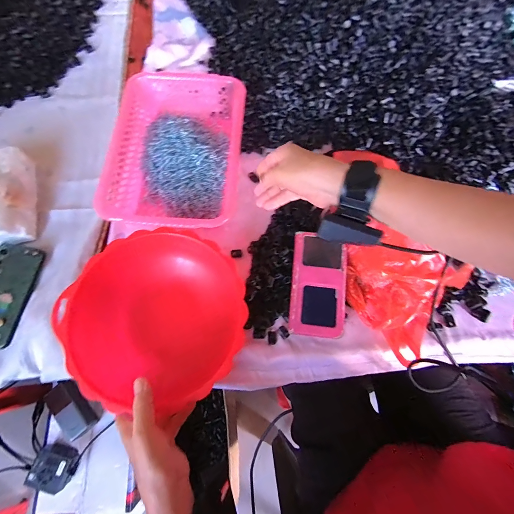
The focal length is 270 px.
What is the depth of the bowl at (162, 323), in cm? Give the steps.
Endpoints: (51, 317), (248, 317)
Physical span ≈ 29.5 cm
Span in the image = 248 - 51 = 197 px
Distance = focal length * physical span / span in the image = 270 * 29.5 / 197 = 40.4 cm
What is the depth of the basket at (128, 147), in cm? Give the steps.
Endpoints: (169, 71), (169, 226)
Physical span ≈ 28.2 cm
Span in the image = 226 - 71 = 155 px
Distance = focal length * physical span / span in the image = 270 * 28.2 / 155 = 49.1 cm
